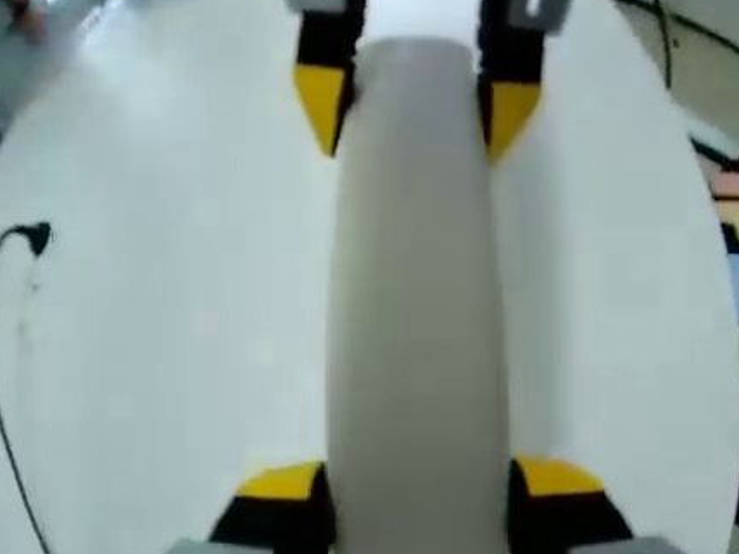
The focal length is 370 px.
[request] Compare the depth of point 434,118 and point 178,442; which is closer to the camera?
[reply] Point 434,118 is the nearer one.
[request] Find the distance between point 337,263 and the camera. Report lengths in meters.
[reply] I'd estimate 0.114 metres.
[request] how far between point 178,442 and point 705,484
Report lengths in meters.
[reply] Best guess: 0.313 metres.
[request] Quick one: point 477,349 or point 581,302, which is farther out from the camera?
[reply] That's point 581,302.
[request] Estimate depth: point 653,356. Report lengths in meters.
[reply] It's roughly 0.145 metres from the lens.
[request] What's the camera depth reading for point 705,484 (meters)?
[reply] The camera is 0.112 metres from point 705,484.
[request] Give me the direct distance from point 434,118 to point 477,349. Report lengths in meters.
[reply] approx 0.083 metres
